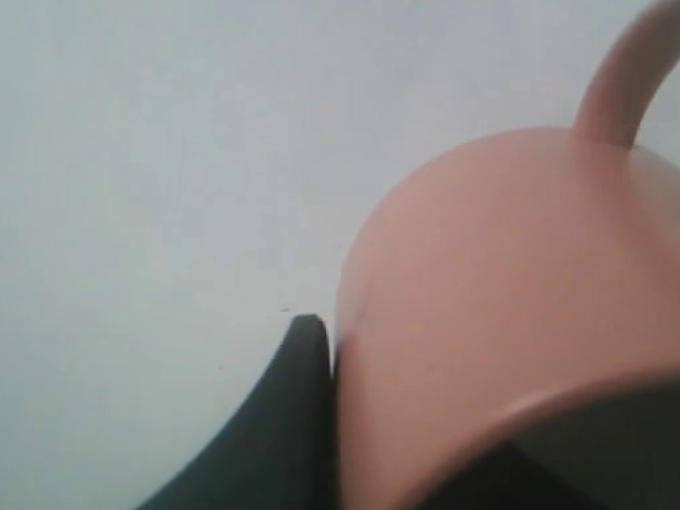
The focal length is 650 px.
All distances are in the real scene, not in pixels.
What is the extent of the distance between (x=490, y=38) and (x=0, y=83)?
121mm

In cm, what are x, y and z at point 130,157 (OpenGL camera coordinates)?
(-5.3, 2.5, -16.5)

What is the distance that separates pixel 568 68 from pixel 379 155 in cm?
5.2

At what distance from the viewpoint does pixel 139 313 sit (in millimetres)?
176

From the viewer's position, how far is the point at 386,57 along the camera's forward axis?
162 mm

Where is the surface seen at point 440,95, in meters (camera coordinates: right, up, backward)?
(0.026, 0.041, -0.164)

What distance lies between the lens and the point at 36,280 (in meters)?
0.172

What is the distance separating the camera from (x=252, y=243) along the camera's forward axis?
173 mm

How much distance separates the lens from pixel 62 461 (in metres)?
0.188

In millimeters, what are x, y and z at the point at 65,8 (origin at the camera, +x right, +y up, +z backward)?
(-66, 59, -155)

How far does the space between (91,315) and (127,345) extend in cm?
1.2

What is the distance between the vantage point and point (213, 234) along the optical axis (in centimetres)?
17.1

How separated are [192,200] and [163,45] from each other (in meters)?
0.039

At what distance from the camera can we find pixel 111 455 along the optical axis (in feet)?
0.615

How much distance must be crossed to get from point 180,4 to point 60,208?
0.060 m

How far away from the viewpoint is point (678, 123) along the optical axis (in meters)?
0.171

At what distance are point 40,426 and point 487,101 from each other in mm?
150

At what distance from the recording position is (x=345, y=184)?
169 mm
